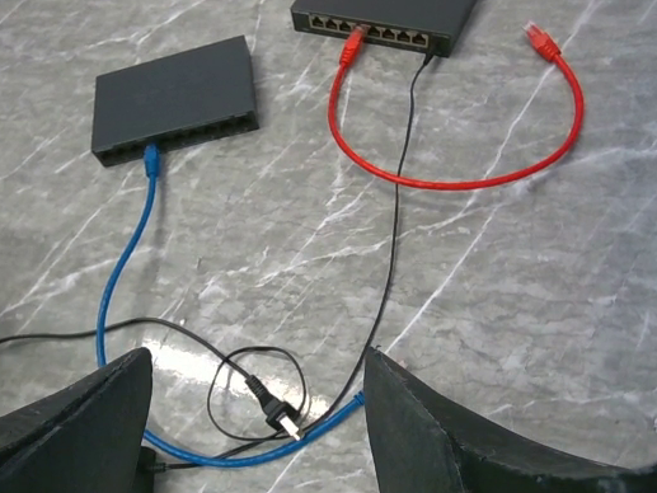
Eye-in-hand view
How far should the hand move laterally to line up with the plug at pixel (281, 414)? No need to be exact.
right by 1cm
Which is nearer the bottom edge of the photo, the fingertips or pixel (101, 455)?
pixel (101, 455)
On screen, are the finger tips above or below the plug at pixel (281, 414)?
above
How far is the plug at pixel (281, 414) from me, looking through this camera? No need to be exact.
34cm
